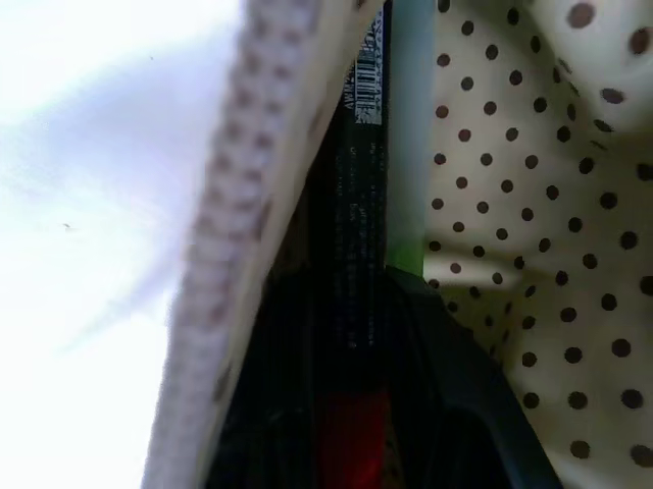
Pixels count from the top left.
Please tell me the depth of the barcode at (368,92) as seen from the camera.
Approximately 81 millimetres.
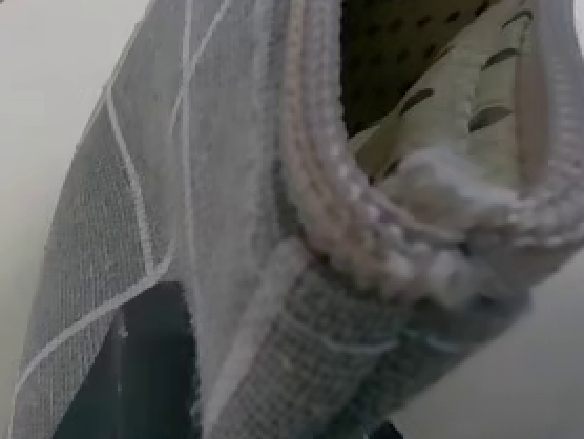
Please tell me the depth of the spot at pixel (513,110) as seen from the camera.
Approximately 76 millimetres.
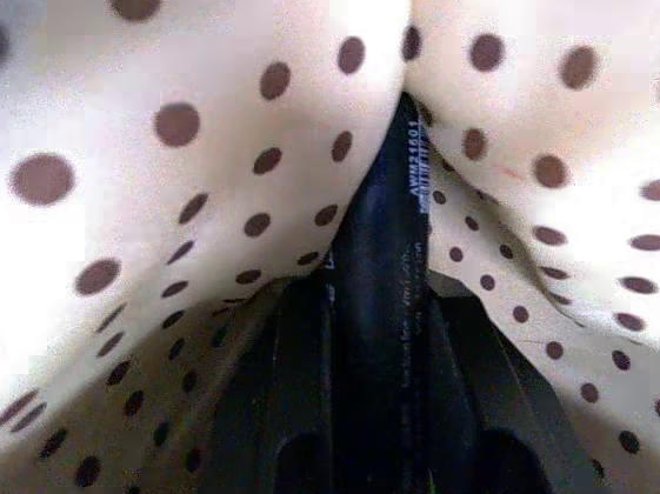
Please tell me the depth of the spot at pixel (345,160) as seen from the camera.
Approximately 69 millimetres.
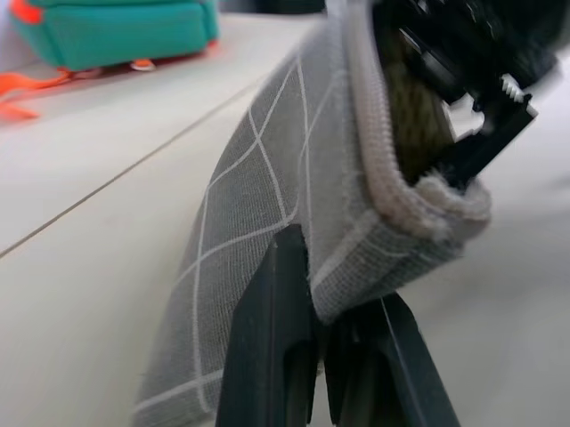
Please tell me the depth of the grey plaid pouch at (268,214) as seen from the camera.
Approximately 112 millimetres.
